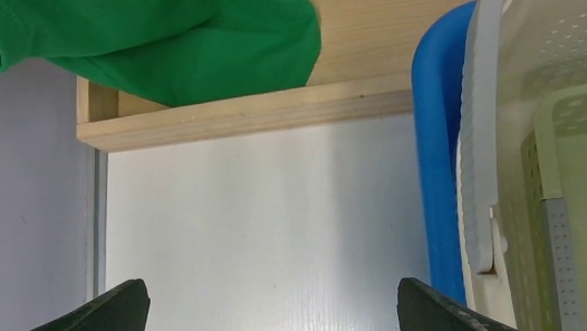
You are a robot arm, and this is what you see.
| the blue plastic tub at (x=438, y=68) lateral side vs the fingertips | Right |
| the cream perforated plastic basket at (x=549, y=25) lateral side vs the fingertips | Right |
| end effector to the cream perforated plastic basket axial | 14.9 cm |
| forward gap from fingertips along the tool axis to the blue plastic tub | 16.5 cm |
